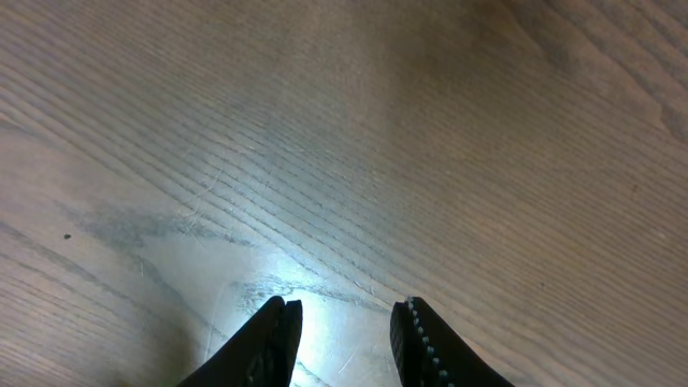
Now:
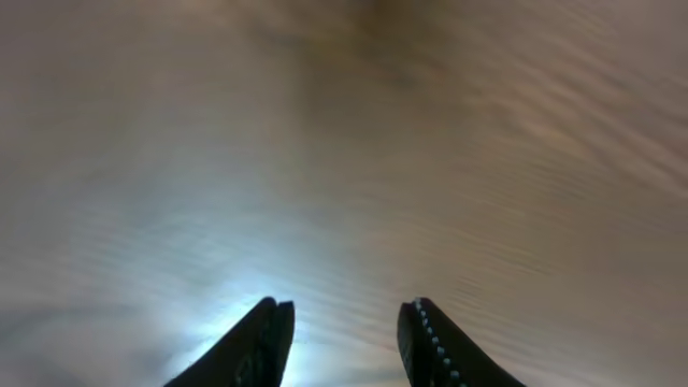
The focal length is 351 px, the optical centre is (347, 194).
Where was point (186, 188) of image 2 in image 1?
[322, 137]
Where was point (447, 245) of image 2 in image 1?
[572, 255]
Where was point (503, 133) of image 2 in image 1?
[674, 145]
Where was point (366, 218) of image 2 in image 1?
[492, 206]
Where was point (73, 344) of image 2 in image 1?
[190, 261]
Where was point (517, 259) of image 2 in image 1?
[649, 290]
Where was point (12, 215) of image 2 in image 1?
[167, 130]
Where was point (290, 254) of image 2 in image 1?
[406, 225]
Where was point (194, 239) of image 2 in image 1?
[317, 188]
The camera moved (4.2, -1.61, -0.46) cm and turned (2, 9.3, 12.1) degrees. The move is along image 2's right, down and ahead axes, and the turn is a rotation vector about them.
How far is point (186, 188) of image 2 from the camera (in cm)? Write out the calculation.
Match in image 1: (322, 137)
Lens distortion: small
With the camera's turn undone = (322, 137) rotated by (-2, -9.3, -12.1) degrees = (254, 161)
Shift in x = 254 - 186 = 68 px
Pixels from centre = 254 - 347 = -93 px
Depth = (focal length × move right - pixels from centre × move ahead) / shift = (351 × 4.2 - (-93) × (-0.46)) / 68 = (1474.2 - 42.78) / 68 = 1431.42 / 68 = 21.1 cm
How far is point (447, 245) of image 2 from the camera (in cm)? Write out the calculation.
Match in image 1: (572, 255)
Lens distortion: small
With the camera's turn undone = (572, 255) rotated by (-2, -9.3, -12.1) degrees = (508, 223)
Shift in x = 508 - 447 = 61 px
Pixels from centre = 508 - 347 = 161 px
Depth = (focal length × move right - pixels from centre × move ahead) / shift = (351 × 4.2 - 161 × (-0.46)) / 61 = (1474.2 - (-74.06)) / 61 = 1548.26 / 61 = 25.4 cm
